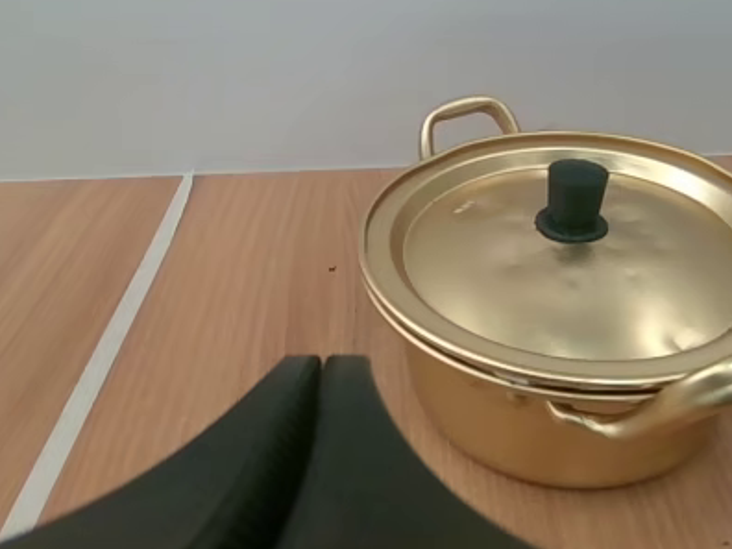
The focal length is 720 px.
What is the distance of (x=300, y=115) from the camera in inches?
18.61

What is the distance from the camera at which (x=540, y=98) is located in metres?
0.458

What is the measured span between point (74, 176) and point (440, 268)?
0.336 meters

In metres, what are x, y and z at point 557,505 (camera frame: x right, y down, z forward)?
(0.070, 0.084, 0.270)

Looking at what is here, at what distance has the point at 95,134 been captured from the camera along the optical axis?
48.7 cm

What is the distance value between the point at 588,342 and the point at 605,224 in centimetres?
6.1

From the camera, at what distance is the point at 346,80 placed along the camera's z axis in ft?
1.498

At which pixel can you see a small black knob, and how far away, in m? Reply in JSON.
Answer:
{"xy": [573, 200], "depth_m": 0.263}

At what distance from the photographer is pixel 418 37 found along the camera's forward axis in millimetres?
438

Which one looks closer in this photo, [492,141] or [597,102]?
[492,141]

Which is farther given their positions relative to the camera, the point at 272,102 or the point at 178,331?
the point at 272,102

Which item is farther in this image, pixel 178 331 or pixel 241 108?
pixel 241 108

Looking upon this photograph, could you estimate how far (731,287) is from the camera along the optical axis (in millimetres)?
248

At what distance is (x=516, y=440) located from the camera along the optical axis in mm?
255

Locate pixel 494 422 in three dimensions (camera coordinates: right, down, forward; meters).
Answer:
(0.044, 0.051, 0.254)

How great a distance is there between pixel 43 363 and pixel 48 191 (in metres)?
0.184

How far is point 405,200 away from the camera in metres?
0.311

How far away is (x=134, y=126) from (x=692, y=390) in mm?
397
